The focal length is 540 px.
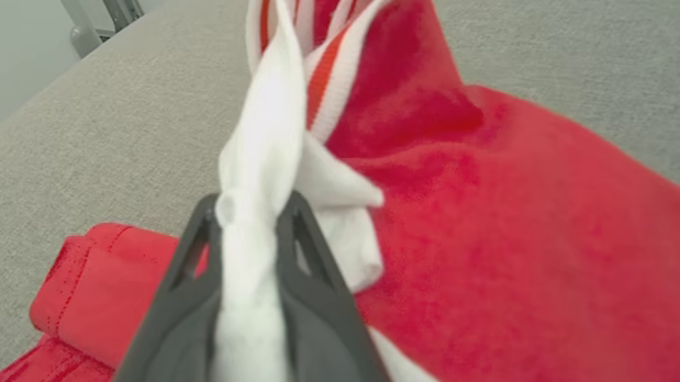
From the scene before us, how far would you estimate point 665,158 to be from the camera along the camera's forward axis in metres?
0.23

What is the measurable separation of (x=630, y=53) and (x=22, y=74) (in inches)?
32.52

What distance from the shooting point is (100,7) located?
3.582ft

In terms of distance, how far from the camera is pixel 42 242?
10.76 inches

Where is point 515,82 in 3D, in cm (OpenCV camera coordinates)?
(8.2, -5.2, 27.7)

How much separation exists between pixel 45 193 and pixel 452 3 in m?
0.28

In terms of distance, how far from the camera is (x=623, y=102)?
0.25 metres

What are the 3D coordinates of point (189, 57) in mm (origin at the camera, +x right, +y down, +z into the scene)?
(-111, -99, 388)

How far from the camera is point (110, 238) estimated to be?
22.7cm

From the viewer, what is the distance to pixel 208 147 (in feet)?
0.96

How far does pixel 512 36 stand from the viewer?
1.014ft

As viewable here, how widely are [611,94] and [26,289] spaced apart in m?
0.29

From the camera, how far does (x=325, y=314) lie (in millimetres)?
76

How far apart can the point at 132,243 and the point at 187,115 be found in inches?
4.82

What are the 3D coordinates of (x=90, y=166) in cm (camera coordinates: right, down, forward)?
(-15.3, -1.4, 31.3)

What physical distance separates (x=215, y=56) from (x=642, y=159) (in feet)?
0.86

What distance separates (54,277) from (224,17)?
0.28 metres

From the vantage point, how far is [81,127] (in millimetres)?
353
